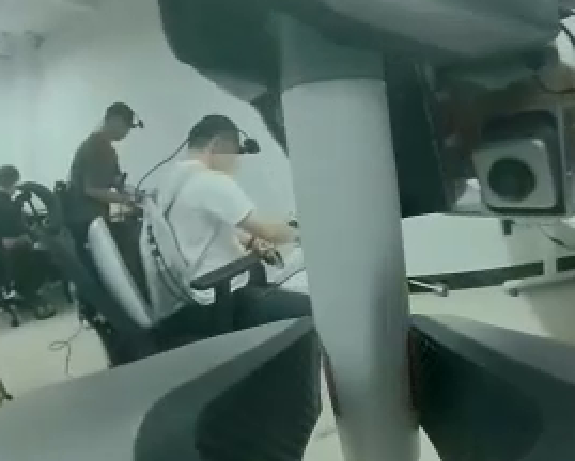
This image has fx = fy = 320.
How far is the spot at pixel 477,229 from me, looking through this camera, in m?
Its depth is about 1.808 meters.

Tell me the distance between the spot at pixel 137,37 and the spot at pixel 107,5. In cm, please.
About 66.5 centimeters apart.

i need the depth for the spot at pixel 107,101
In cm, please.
It's roughly 276.9 centimeters from the lens.

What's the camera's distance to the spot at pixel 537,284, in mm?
The camera is 1681 millimeters from the spot at pixel 537,284.

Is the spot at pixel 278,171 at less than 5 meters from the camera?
yep

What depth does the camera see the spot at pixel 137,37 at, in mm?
I'd estimate 2481 millimeters.

